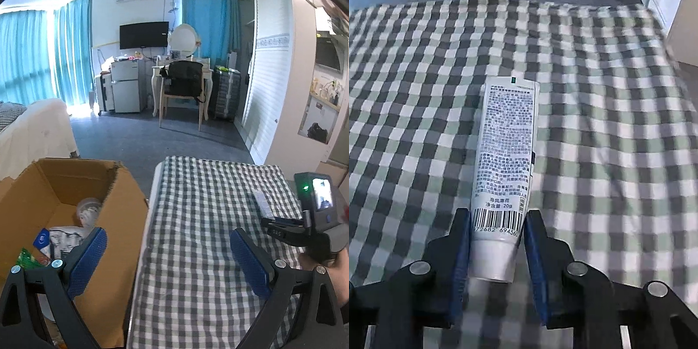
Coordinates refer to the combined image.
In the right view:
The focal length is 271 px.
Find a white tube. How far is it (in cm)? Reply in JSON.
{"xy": [505, 155], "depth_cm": 12.9}
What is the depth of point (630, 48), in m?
0.190
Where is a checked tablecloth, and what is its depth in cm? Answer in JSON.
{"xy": [366, 138], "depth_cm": 17.5}
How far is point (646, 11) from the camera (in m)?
0.198
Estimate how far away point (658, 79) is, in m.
0.168
